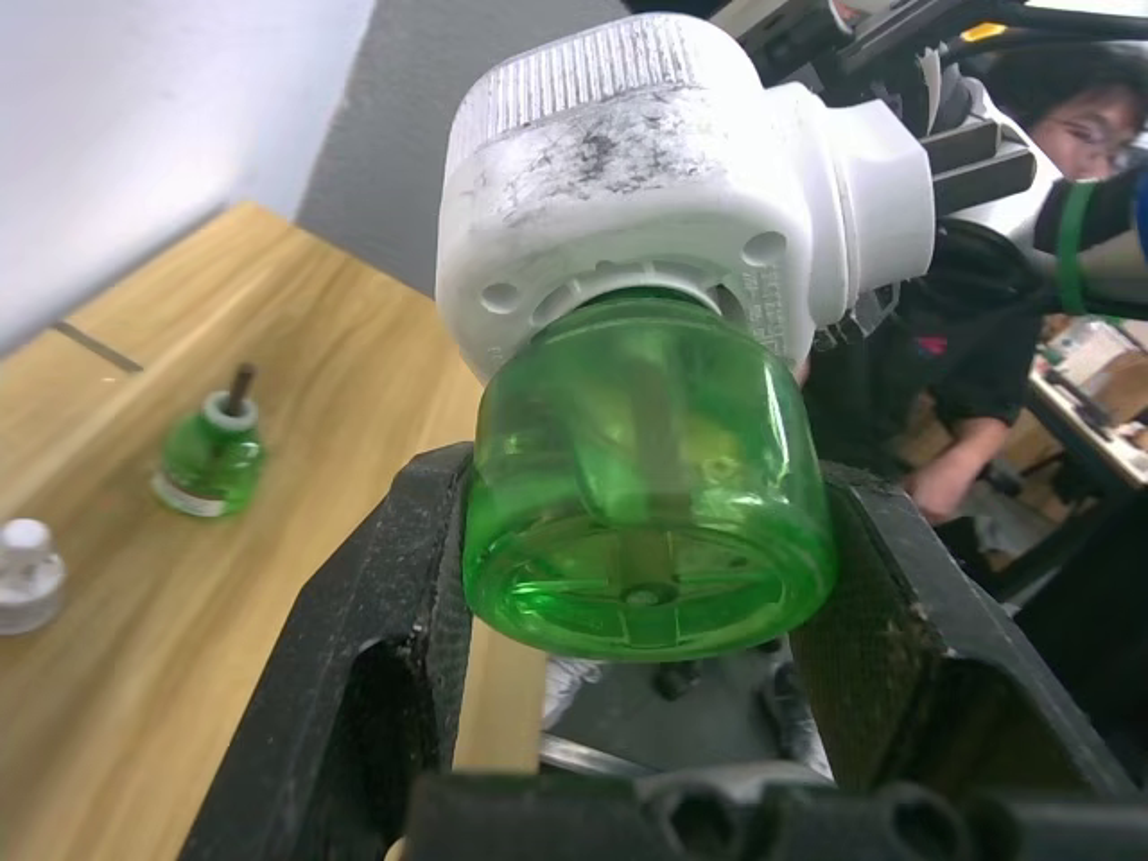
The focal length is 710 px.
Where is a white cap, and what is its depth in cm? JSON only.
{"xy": [20, 571], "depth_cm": 24.7}
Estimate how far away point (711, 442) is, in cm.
7.6
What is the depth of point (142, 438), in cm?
33.8
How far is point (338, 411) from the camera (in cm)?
43.0
